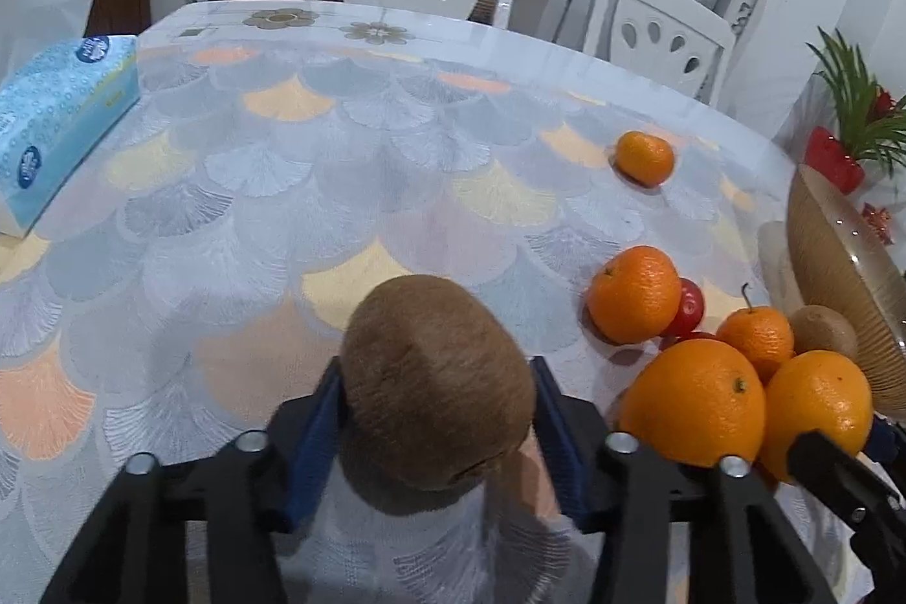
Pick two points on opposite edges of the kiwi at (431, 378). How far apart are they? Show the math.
True span ≈ 4.5 cm
Edges: (356, 434), (503, 326)
Span in pixels = √((503 - 356)² + (434 - 326)²) = 182 px
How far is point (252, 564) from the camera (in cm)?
4.4
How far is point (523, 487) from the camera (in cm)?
11.5
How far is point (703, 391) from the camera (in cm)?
9.8
